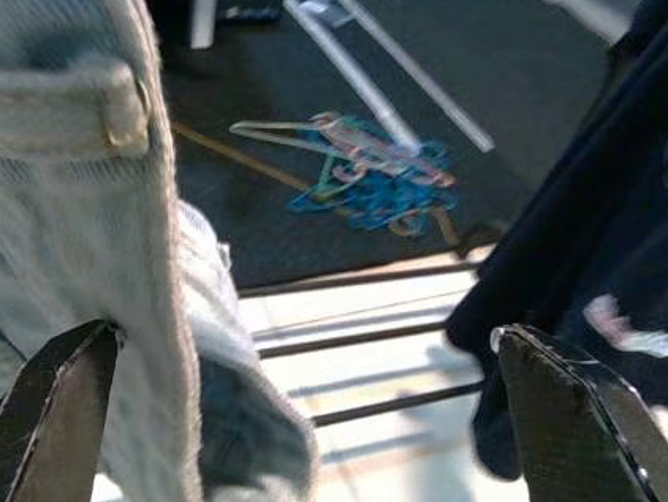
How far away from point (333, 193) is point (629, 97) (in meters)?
0.633

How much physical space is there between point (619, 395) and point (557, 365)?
0.43 inches

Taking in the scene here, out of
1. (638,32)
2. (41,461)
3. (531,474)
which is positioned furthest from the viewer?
(638,32)

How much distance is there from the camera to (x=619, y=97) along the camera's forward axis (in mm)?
576

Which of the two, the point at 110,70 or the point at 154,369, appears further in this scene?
the point at 154,369

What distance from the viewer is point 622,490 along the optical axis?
0.257ft

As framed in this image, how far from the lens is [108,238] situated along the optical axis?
95 mm

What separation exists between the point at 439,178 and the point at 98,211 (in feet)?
3.901

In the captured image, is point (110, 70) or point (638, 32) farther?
point (638, 32)

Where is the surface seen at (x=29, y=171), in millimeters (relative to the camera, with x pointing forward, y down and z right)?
(85, -11, -43)

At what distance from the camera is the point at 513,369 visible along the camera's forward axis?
11.2 cm

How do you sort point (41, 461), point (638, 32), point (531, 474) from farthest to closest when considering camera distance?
1. point (638, 32)
2. point (531, 474)
3. point (41, 461)

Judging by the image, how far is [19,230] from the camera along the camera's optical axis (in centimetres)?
9.7

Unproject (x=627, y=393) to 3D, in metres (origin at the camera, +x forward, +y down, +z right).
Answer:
(0.088, 0.019, 0.039)

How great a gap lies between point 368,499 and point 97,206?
33.01 inches

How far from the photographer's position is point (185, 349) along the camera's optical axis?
109mm

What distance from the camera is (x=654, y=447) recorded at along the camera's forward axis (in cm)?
8.0

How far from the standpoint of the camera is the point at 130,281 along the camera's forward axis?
99 mm

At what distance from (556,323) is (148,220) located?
0.640 meters

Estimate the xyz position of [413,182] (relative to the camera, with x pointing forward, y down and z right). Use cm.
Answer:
(121.8, -12.7, 14.6)

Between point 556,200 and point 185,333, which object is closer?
point 185,333

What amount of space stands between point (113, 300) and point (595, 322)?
20.10 inches

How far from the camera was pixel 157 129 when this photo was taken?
0.087 metres
